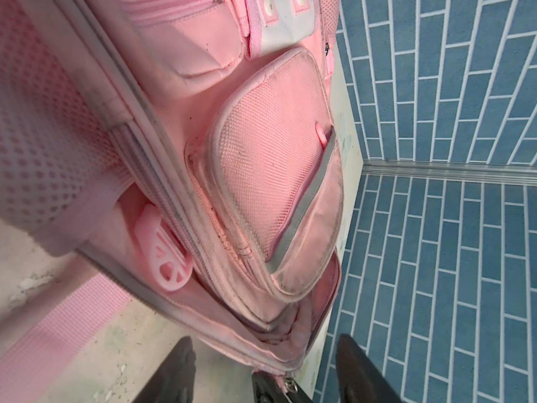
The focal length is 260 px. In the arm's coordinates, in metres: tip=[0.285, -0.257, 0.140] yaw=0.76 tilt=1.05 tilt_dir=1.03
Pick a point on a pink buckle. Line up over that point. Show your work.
Pink buckle: pixel (169, 264)
Spot straight below the gripper: (72, 260)
Error right in the picture ≈ 0.003 m
Error up in the picture ≈ 0.016 m
Picture right, in the arm's axes = (cos(yaw), sin(yaw)) = (cos(0.76), sin(0.76)) = (0.725, 0.689)
Picture up, in the arm's axes = (-sin(yaw), cos(yaw)) = (-0.689, 0.725)
Move = error right × picture right + error up × picture up = 0.003 × (0.725, 0.689) + 0.016 × (-0.689, 0.725) = (-0.009, 0.014) m
Goal = tip + move = (0.285, -0.257) + (-0.009, 0.014) = (0.276, -0.243) m
Length of the move = √((-0.009)² + 0.014²) = 0.017 m
Lined up already (within 0.02 m)? 0.017 < 0.02, so yes
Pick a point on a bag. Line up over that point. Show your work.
Bag: pixel (156, 151)
Spot straight below the gripper: (72, 260)
Error right in the picture ≈ 0.001 m
Error up in the picture ≈ 0.062 m
Picture right, in the arm's axes = (cos(yaw), sin(yaw)) = (cos(0.76), sin(0.76)) = (0.725, 0.689)
Picture up, in the arm's axes = (-sin(yaw), cos(yaw)) = (-0.689, 0.725)
Move = error right × picture right + error up × picture up = 0.001 × (0.725, 0.689) + 0.062 × (-0.689, 0.725) = (-0.042, 0.046) m
Goal = tip + move = (0.285, -0.257) + (-0.042, 0.046) = (0.243, -0.211) m
Length of the move = √((-0.042)² + 0.046²) = 0.062 m
Lined up already (within 0.02 m)? 0.062 ≥ 0.02, so no
